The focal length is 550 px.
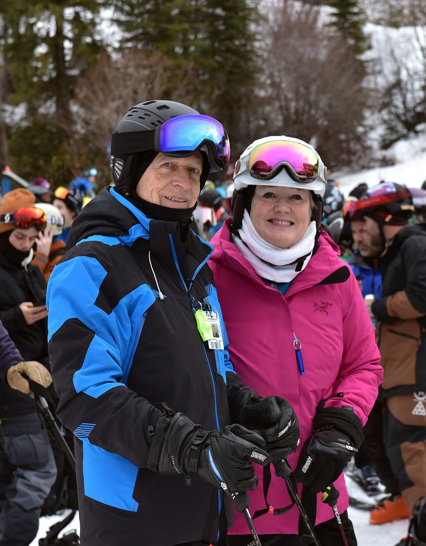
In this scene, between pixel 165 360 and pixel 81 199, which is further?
pixel 81 199

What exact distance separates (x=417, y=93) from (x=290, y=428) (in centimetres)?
3197

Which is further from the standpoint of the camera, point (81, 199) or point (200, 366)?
point (81, 199)

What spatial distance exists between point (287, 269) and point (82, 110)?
808 inches

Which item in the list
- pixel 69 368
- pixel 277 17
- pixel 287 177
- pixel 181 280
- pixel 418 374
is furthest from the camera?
pixel 277 17

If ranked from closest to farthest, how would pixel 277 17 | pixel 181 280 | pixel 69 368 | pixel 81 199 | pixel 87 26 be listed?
pixel 69 368 → pixel 181 280 → pixel 81 199 → pixel 87 26 → pixel 277 17

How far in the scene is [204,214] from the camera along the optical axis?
5938 mm

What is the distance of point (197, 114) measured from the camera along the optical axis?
2.06 meters

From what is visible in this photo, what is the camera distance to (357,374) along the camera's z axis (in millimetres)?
2439

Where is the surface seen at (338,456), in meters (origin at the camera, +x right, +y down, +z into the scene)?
(0.48, 0.70, 2.13)

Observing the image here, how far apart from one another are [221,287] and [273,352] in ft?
1.19

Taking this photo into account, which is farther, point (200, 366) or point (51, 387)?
point (51, 387)

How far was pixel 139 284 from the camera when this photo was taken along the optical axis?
1.75m

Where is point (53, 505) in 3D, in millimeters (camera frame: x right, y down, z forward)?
(-1347, 1966, 4688)

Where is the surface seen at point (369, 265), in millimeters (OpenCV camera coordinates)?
(1246, -59, 4406)

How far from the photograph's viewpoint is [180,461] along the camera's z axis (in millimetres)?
1544

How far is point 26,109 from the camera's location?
24656mm

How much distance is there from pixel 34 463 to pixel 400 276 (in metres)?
2.85

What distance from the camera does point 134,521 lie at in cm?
168

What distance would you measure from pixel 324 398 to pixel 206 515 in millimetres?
789

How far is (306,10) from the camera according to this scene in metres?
33.1

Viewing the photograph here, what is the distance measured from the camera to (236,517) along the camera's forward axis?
2.21 m

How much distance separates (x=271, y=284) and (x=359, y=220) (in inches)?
82.3
